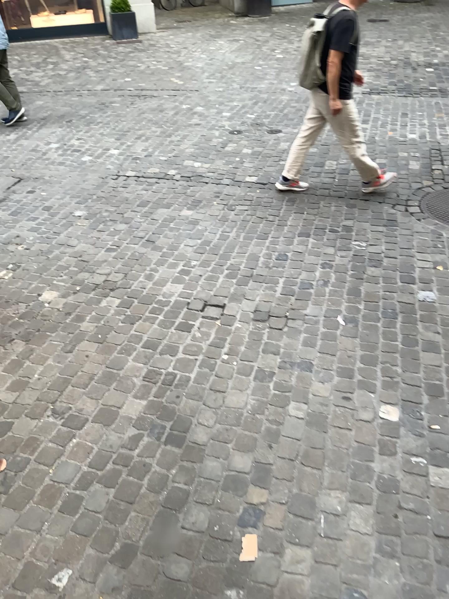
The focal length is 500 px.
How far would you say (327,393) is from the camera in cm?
237

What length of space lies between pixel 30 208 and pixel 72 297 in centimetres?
154

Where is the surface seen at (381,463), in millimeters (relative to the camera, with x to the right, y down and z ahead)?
(644, 695, 2023)

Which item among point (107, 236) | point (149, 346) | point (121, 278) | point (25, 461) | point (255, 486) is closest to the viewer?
point (255, 486)

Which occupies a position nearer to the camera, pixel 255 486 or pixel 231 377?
pixel 255 486

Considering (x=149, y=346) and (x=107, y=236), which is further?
(x=107, y=236)

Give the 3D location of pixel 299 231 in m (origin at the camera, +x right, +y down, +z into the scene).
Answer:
(0.57, -0.46, 3.72)

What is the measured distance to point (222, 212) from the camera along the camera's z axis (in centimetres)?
403

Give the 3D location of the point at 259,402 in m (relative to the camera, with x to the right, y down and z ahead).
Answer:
(0.17, 0.52, 2.33)

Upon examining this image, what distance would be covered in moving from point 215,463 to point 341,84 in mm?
2866

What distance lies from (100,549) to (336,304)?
72.0 inches

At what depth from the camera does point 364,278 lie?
3.16m

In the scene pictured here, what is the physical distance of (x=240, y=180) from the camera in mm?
4586

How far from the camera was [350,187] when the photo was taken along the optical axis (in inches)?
173

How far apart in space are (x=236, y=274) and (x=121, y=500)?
67.0 inches

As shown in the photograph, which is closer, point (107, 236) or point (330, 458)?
point (330, 458)

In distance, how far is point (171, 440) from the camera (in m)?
2.17

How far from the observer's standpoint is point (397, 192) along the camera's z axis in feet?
14.1

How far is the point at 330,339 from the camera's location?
269cm

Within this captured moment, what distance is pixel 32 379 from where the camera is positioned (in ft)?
8.20

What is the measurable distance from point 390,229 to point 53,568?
3080mm

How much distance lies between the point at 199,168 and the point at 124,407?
3.10 m

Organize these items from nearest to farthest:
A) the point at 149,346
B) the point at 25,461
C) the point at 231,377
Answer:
the point at 25,461
the point at 231,377
the point at 149,346
